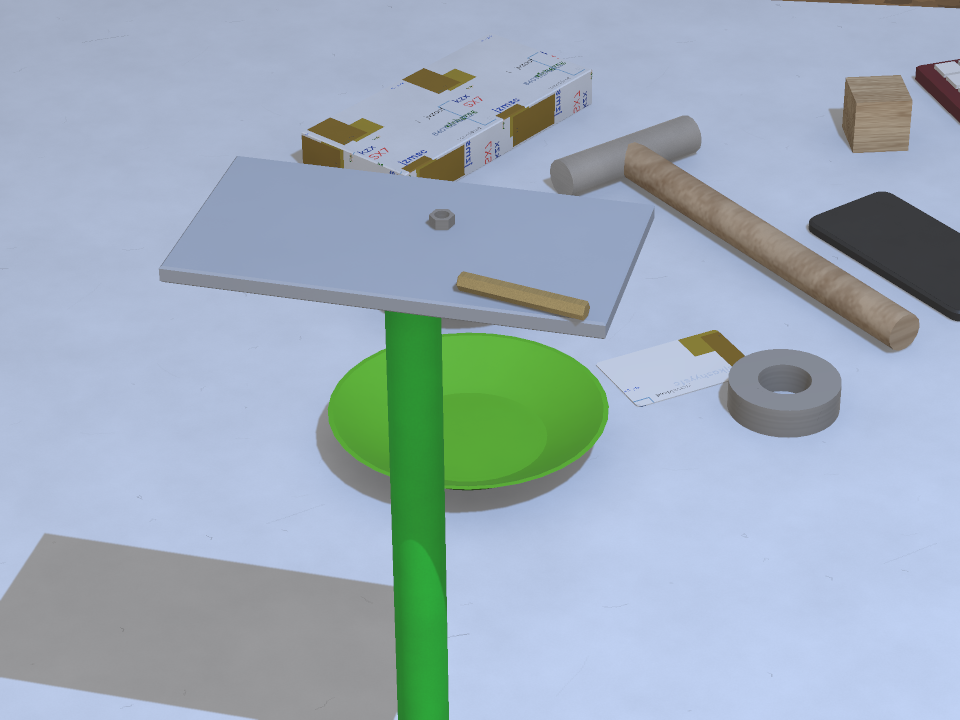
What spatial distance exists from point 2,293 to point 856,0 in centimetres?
237.9

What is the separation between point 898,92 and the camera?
1.874 m

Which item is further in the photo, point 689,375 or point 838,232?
point 838,232

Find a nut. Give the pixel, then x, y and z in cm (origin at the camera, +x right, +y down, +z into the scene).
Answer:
(442,219), at (-1.6, -6.0, 116.7)

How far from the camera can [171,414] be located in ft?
5.304

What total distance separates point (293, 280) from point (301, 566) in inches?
15.13

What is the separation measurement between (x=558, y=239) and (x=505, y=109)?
0.730 meters

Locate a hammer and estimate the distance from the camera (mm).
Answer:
(730, 222), 1761 mm

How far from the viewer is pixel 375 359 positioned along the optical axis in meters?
1.622

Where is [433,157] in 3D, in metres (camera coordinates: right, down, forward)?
(-0.031, -0.136, 1.824)

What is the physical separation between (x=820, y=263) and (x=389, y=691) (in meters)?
0.465

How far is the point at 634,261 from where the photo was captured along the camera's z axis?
1.154m

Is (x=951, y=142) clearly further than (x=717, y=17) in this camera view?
No

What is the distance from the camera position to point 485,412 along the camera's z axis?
5.277ft

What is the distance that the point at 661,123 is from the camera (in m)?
1.869

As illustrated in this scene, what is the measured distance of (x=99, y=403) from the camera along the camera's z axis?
5.339 feet

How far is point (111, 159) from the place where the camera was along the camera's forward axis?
6.181 feet

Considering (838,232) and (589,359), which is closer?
(589,359)

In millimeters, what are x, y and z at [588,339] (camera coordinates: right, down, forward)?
(67, -13, 1683)
